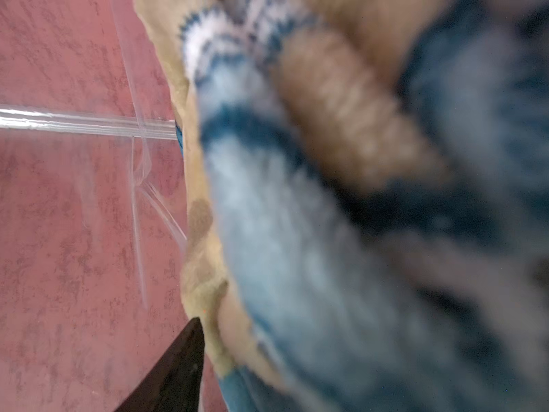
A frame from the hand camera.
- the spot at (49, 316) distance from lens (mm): 441
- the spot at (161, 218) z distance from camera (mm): 576
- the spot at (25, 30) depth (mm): 359
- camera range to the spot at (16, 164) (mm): 492
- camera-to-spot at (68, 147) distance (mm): 541
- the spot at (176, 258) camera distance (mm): 562
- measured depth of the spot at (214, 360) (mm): 101
